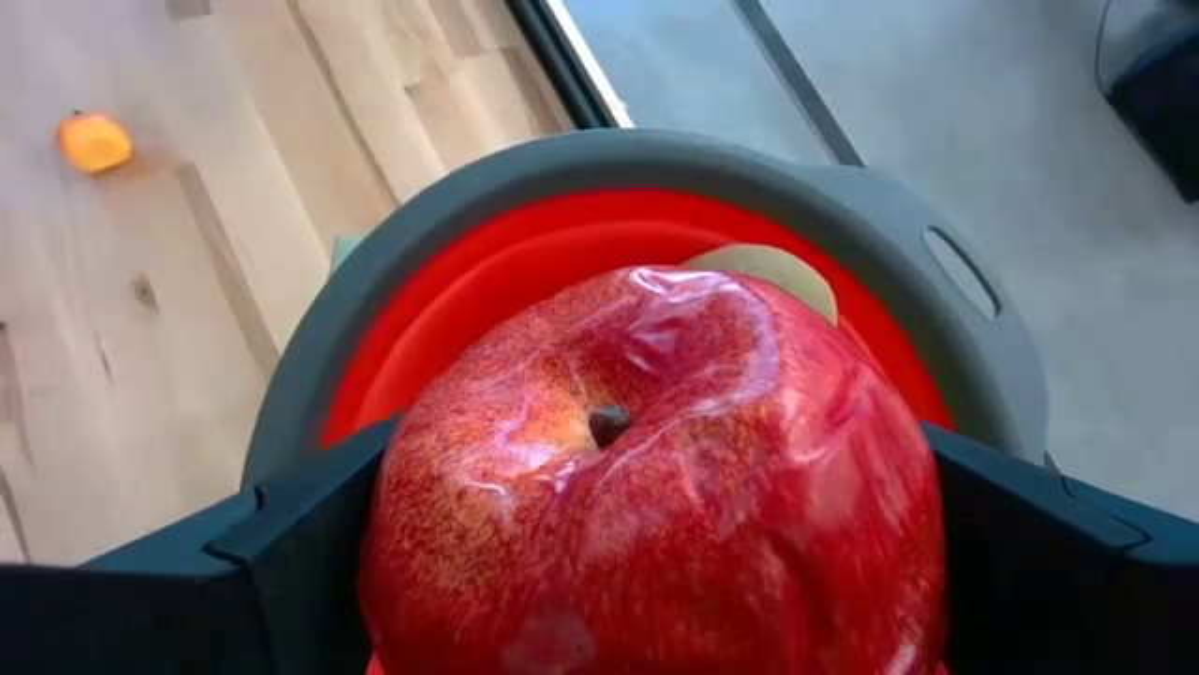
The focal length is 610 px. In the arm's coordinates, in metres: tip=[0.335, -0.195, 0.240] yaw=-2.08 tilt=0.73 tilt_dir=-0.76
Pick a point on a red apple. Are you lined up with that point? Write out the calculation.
Red apple: pixel (656, 490)
Spot straight below the gripper: (656, 437)
Error right in the image ≈ -0.012 m
Error up in the image ≈ -0.014 m
Image right, in the arm's axes = (cos(yaw), sin(yaw)) = (cos(-2.08), sin(-2.08)) = (-0.487, -0.873)
Image up, in the arm's axes = (-sin(yaw), cos(yaw)) = (0.873, -0.487)
Move = error right * image right + error up * image up = -0.012 * (-0.487, -0.873) + (-0.014) * (0.873, -0.487) = (-0.006, 0.017) m
Target = tip + move = (0.335, -0.195) + (-0.006, 0.017) = (0.329, -0.178) m
Distance to move = sqrt((-0.006)^2 + 0.017^2) = 0.018 m
Lined up (within 0.02 m)? 0.018 < 0.02, so yes
